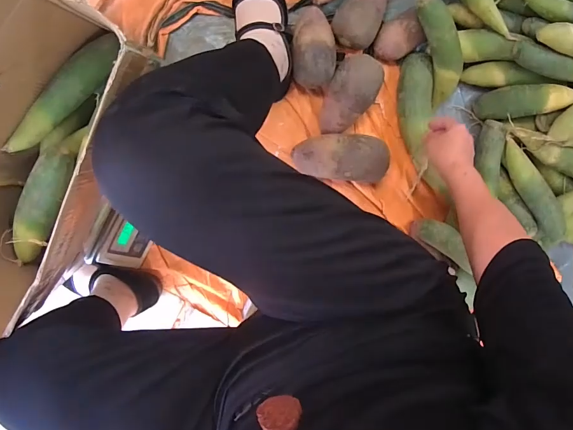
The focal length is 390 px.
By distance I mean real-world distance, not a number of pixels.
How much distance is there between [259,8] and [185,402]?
1.880 feet

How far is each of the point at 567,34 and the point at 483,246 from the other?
0.44 m

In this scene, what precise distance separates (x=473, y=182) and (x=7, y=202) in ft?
2.09

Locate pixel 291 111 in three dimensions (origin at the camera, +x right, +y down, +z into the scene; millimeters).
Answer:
(8, -180, 662)

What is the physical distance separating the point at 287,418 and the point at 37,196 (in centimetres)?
37.8

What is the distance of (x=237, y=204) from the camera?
30.1cm

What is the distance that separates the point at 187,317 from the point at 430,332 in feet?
1.75

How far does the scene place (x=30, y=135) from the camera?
0.41 meters

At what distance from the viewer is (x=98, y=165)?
27.3cm

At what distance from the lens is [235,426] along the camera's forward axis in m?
0.33

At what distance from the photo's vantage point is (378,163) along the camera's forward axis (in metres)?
0.62

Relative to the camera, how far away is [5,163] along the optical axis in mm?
416

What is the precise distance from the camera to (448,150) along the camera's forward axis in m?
0.49

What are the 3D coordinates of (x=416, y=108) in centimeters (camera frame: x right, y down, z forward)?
(21.8, -18.0, 61.7)

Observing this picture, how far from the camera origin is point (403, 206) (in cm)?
69.9

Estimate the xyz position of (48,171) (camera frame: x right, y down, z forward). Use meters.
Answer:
(-0.286, -0.050, 0.403)

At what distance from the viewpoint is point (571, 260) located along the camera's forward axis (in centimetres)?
76.1

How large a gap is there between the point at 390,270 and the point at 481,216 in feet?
0.42
